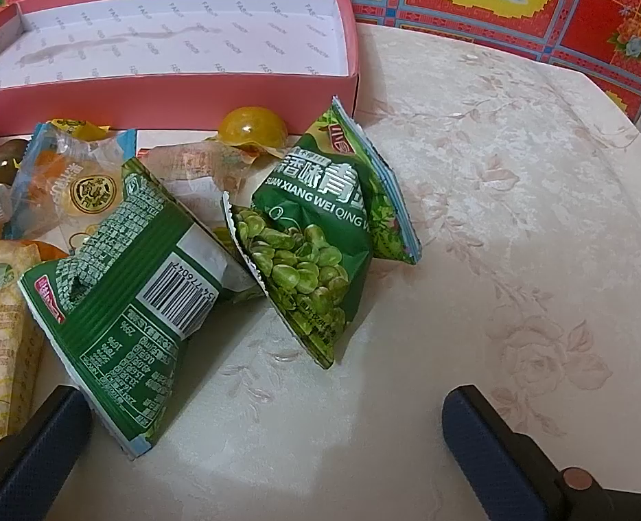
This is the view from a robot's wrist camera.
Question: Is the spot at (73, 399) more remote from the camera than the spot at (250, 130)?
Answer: no

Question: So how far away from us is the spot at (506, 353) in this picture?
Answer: 13.1 cm

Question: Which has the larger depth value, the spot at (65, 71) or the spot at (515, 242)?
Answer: the spot at (65, 71)

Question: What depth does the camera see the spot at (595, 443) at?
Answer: 11.3 cm

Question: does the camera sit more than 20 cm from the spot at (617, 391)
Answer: no

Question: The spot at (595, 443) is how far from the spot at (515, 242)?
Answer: 8.5 cm

